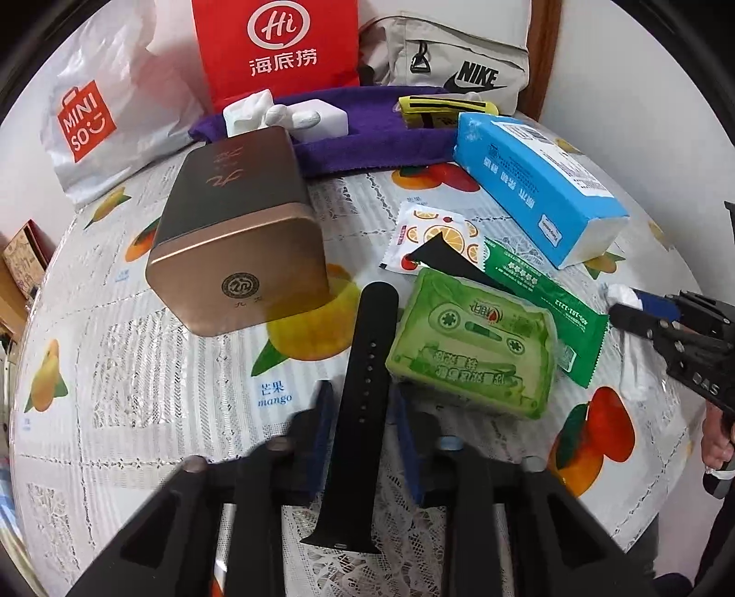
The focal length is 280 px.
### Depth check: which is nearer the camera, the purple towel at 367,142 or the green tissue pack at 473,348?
The green tissue pack.

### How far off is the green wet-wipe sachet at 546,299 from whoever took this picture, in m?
Around 0.15 m.

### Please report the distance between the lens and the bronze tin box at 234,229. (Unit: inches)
I'd say 4 in.

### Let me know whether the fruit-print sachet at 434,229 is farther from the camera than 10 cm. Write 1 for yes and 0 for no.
1

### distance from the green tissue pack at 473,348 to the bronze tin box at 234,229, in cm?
Around 11 cm.

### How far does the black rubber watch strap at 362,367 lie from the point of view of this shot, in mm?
It's about 127 mm away.

